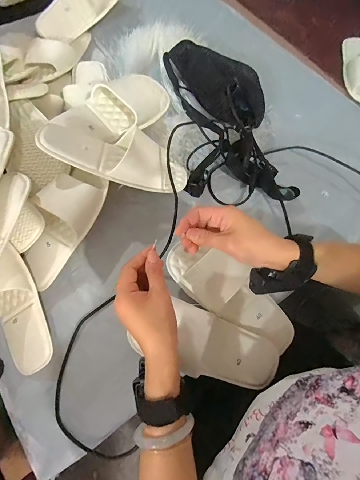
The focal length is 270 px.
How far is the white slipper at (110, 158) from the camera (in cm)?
46.0
